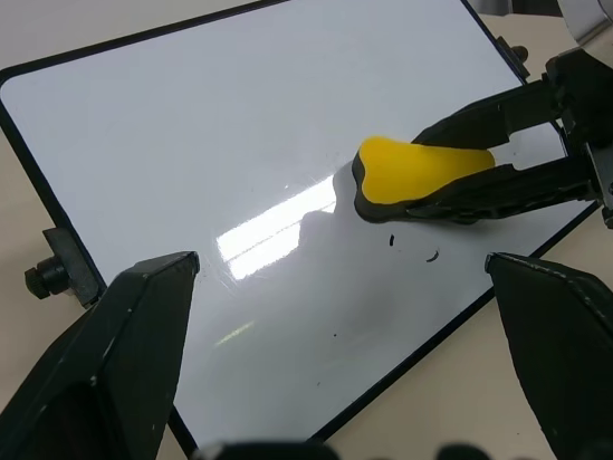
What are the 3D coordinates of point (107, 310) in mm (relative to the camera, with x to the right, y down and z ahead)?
(-31, 13, 68)

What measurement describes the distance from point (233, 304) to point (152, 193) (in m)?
0.058

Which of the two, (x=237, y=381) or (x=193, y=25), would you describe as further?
(x=193, y=25)

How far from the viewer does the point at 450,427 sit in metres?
0.187

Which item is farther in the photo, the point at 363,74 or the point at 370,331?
the point at 363,74

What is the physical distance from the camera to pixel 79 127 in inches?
7.29

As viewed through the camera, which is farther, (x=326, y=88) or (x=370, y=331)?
(x=326, y=88)

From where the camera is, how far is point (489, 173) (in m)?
0.184

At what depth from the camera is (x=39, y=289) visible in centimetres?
15.8

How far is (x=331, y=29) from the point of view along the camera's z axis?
0.247 meters

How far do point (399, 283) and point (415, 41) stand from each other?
153 mm

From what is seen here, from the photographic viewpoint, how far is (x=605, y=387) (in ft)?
0.213

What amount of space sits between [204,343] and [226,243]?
1.66 inches

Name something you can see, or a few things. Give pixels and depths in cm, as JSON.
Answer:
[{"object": "eraser", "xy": [414, 176], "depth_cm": 20.2}, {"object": "drawings", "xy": [414, 247], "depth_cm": 21.4}]

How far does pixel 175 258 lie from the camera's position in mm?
96

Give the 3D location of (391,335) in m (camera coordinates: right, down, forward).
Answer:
(0.038, 0.047, 0.195)

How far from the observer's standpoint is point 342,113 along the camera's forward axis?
0.753 feet
